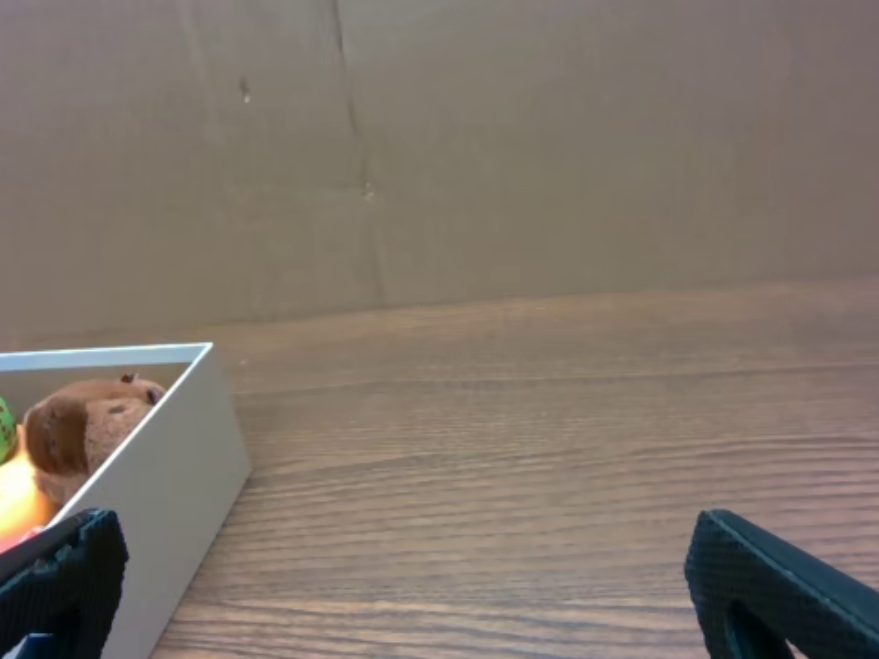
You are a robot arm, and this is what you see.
Q1. Going 9 cm along the direction the fingers point: short of the brown plush toy at 83,420 still?
A1. yep

Q2. How far does the brown plush toy at 83,420 sit to either side of the jaws, in centimetres? Just the number. Use signs: + is left.
A2. 16.5

